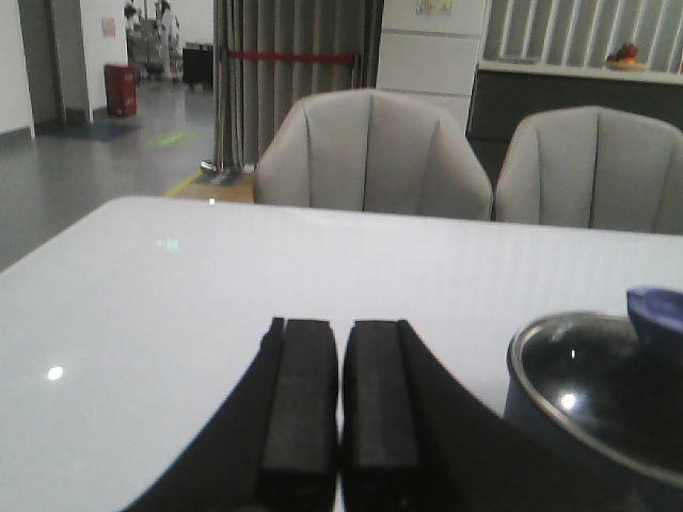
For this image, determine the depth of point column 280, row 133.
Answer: about 1.103 m
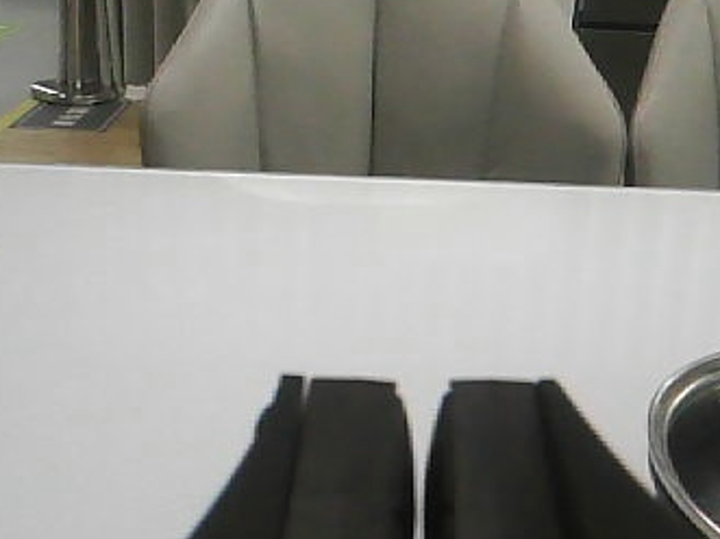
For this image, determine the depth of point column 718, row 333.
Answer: about 0.632 m
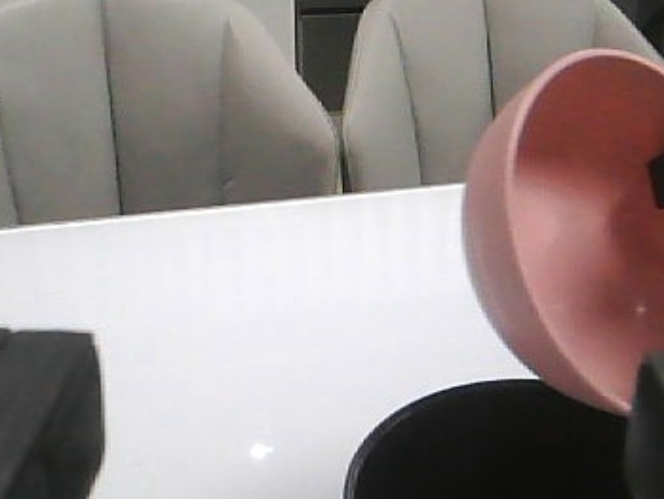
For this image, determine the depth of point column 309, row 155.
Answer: about 1.107 m
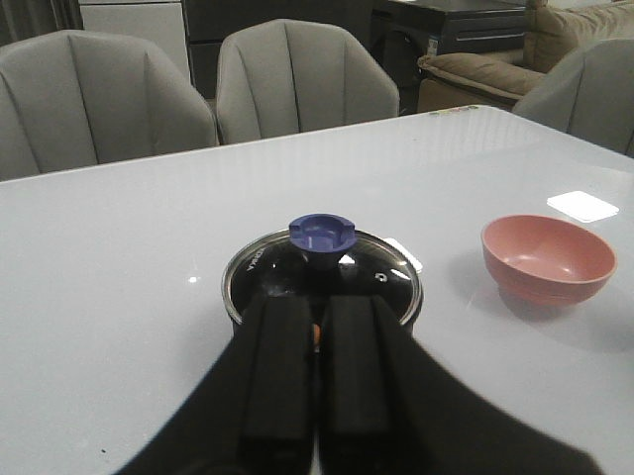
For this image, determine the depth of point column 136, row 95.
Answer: about 1.102 m
